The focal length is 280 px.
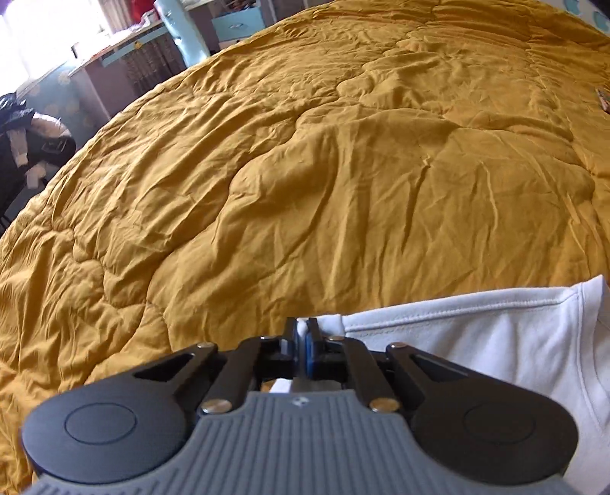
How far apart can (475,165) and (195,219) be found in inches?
9.65

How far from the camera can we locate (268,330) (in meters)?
0.17

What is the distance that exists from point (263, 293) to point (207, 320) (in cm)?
4.0

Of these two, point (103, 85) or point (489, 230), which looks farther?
point (103, 85)

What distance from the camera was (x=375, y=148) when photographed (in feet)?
0.75

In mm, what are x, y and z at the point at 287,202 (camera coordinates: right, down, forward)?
(-11, -41, 216)

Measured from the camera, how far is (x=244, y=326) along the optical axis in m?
0.17

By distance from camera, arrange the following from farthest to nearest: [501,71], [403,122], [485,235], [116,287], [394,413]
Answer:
1. [501,71]
2. [403,122]
3. [116,287]
4. [485,235]
5. [394,413]

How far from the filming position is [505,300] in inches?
5.62

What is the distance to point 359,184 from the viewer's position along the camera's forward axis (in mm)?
214

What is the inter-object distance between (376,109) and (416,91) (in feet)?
0.30

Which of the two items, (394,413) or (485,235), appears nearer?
(394,413)

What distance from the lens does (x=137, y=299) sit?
0.655 feet

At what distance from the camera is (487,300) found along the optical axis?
14.7cm

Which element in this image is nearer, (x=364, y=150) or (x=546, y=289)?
(x=546, y=289)

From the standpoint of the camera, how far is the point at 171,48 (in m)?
1.74

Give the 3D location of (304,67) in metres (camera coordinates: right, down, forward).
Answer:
(0.005, -0.343, 0.436)

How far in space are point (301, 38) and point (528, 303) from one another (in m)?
0.73

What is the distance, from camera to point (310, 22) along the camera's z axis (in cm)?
66.4

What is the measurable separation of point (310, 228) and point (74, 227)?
30.4 cm

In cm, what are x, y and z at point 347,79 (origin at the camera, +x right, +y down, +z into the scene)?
(7.1, -27.3, 37.6)

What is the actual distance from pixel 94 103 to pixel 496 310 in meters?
2.14

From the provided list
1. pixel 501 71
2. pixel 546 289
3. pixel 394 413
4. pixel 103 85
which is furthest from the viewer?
pixel 103 85
